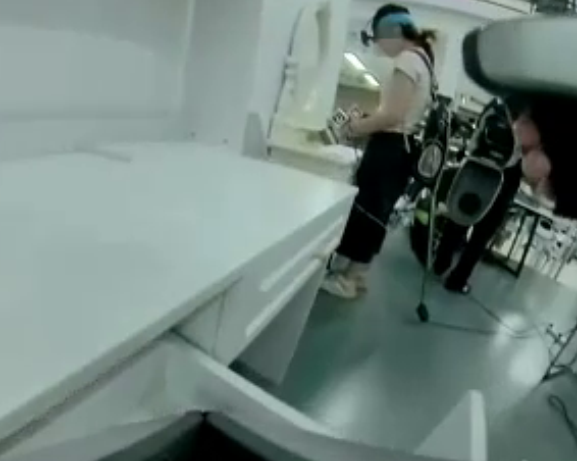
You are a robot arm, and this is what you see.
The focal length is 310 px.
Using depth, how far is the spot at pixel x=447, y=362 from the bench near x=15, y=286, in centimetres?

About 195.4 centimetres apart.

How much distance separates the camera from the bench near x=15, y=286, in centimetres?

It's 16.6 centimetres away.

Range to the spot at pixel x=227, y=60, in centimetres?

83.7 centimetres.

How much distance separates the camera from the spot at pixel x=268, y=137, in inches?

The depth is 61.4 inches.

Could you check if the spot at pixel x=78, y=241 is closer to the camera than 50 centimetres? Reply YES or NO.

YES

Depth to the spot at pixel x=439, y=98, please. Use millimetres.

The camera is 1339 millimetres from the spot at pixel x=439, y=98.

